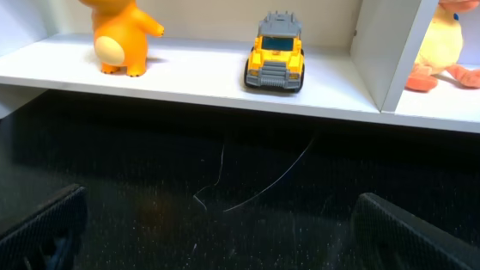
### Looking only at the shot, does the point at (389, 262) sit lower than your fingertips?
yes

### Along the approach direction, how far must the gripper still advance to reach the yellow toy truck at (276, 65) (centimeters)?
20.8cm

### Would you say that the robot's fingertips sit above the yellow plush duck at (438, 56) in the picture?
no

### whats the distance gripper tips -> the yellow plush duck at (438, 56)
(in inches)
13.4in

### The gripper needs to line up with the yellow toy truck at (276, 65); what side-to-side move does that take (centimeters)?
5.7cm right

